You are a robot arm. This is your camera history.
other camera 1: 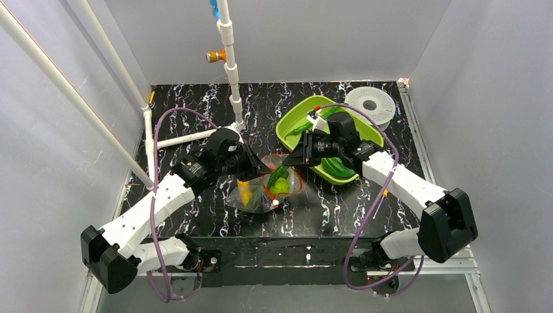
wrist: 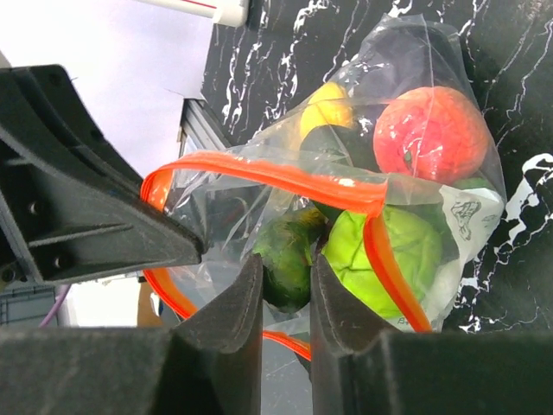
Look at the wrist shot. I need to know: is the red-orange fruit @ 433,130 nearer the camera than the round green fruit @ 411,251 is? No
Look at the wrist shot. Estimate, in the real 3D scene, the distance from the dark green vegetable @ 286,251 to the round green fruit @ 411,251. 6 cm
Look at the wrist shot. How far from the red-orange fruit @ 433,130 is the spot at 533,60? Close to 11 cm.
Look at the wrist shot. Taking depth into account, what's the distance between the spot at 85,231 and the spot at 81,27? It's about 56 cm.
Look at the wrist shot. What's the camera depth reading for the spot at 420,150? About 20 cm.
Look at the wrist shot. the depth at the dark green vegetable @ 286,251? Around 14 cm.
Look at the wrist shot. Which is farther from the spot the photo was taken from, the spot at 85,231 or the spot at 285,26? The spot at 285,26 is more distant.
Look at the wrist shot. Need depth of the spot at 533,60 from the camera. The spot at 533,60 sits about 24 cm away.
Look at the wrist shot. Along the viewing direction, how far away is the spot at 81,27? About 60 cm.
